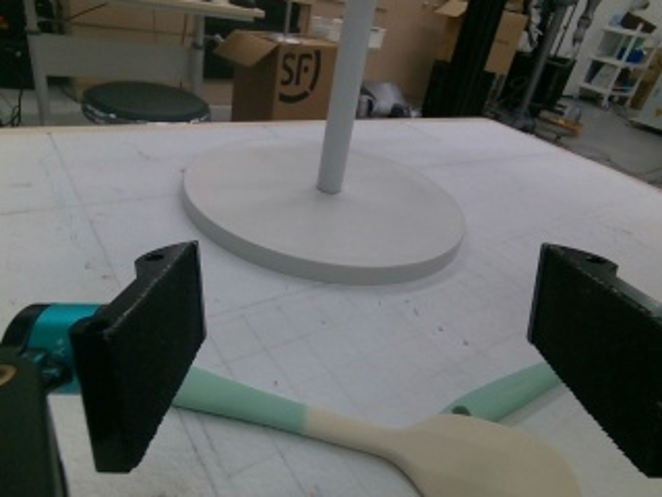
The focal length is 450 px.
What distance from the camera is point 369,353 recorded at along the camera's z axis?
215 millimetres

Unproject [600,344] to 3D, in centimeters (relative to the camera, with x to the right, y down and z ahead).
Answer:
(4.9, 1.8, 8.2)

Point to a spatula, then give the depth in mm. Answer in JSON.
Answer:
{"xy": [425, 452], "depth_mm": 167}

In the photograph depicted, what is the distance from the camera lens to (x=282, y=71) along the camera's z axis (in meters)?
1.690

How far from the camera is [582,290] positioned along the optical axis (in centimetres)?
8.7

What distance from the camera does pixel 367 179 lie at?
0.369m

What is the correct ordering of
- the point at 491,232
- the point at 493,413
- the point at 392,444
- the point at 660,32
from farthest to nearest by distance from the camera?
the point at 660,32, the point at 491,232, the point at 493,413, the point at 392,444

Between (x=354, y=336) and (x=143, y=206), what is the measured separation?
0.167 m

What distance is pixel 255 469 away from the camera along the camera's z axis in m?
0.156

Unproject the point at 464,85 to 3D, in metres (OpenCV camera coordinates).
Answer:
(0.440, -0.536, 1.483)

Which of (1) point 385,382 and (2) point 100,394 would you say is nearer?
(2) point 100,394

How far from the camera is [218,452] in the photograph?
158mm

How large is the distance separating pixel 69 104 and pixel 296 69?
1.076 m

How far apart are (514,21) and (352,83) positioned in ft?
9.510

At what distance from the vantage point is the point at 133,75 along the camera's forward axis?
1.821 metres

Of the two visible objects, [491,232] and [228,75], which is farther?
[228,75]

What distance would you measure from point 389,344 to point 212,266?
0.349ft

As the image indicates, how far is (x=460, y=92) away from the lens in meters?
1.502
